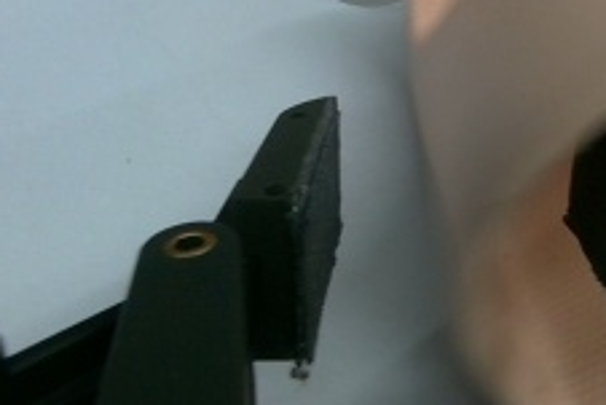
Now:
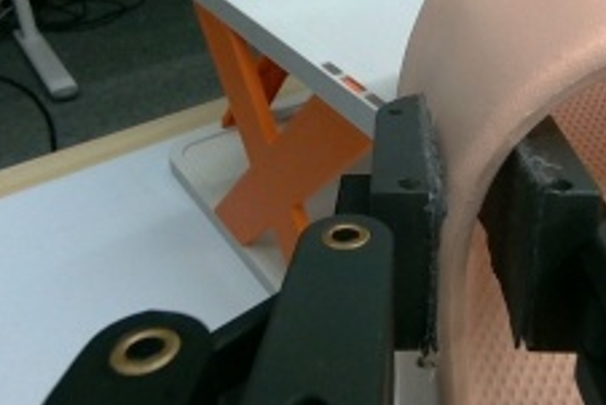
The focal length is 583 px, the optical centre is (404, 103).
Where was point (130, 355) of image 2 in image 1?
on the gripper
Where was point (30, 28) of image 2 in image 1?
out of view
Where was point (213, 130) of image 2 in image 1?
out of view
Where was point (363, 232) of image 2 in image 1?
on the gripper
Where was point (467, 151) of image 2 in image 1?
moved
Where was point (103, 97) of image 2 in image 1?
out of view
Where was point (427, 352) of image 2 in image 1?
on the gripper
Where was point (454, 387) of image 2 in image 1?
moved
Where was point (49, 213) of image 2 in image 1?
out of view
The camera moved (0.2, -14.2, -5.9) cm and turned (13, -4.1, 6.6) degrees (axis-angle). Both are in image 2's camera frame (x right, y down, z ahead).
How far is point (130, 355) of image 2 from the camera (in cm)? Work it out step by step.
In image 1: it moves with the camera, so can't triangulate
Depth ≈ 5.8 cm
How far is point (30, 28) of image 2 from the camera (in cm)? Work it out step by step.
In image 1: out of view, so can't triangulate
Depth ≈ 176.1 cm
